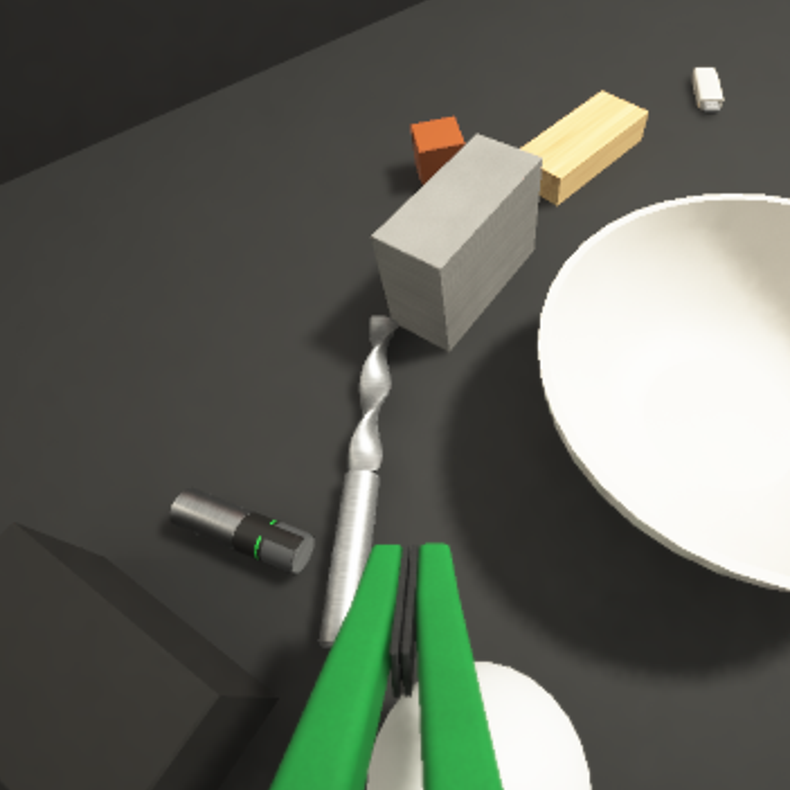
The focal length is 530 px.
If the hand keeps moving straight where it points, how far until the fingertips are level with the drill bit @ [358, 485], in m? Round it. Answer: around 0.05 metres
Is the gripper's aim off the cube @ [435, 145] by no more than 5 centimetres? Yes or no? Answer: no
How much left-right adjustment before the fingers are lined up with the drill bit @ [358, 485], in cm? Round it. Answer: left 2 centimetres
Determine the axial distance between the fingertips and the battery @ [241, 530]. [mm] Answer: around 40 millimetres
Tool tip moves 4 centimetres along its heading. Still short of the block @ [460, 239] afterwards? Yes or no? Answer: yes
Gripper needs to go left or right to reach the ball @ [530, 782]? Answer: right
